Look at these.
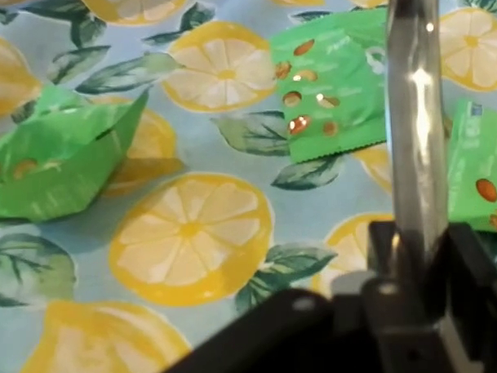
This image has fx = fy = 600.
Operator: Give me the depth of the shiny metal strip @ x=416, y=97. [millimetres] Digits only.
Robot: 157
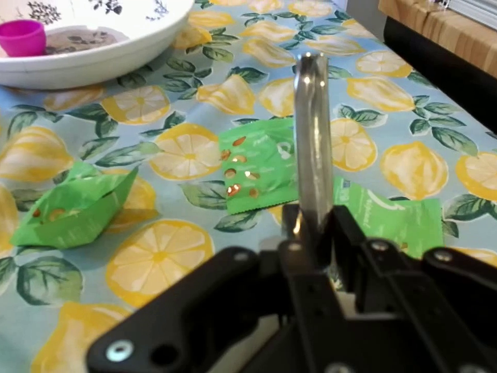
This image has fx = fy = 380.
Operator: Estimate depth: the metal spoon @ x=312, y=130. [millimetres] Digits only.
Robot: 162
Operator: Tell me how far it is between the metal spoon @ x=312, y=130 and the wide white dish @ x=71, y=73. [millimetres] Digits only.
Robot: 327
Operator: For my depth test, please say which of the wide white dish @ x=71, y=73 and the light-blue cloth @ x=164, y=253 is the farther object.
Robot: wide white dish
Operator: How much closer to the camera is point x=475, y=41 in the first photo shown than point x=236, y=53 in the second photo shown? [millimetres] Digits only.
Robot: 160
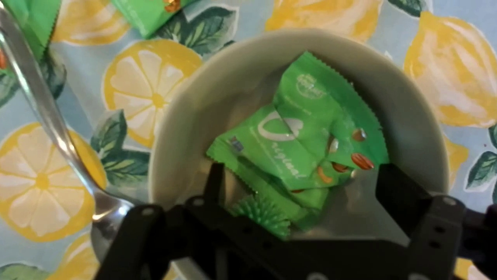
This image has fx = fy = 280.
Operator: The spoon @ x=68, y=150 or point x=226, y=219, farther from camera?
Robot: spoon @ x=68, y=150
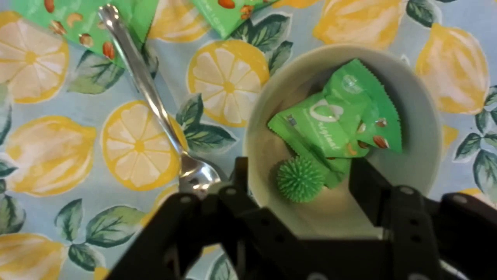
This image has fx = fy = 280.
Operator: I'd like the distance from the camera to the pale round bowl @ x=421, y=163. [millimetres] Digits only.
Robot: 224
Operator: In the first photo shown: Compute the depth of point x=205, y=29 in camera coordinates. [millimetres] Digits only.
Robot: 389
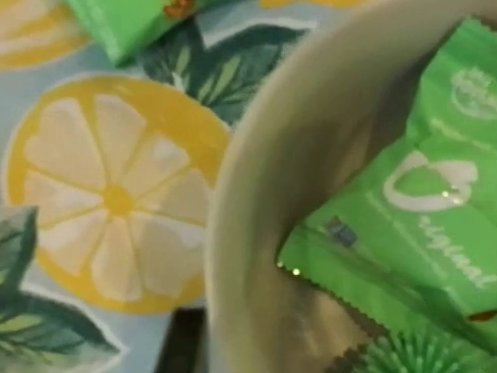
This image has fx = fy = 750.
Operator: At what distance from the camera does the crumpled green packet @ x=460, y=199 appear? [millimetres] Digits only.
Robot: 205
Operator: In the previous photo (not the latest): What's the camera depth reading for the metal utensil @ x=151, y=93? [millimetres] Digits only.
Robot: 246
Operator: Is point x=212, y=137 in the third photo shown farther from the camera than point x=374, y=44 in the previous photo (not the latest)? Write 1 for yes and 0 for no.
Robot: 0
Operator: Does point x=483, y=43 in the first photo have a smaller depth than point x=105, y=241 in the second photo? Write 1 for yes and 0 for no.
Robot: 0
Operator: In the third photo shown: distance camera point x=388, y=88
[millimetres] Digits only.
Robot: 150
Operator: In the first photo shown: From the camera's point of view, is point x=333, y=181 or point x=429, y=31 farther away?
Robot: point x=333, y=181
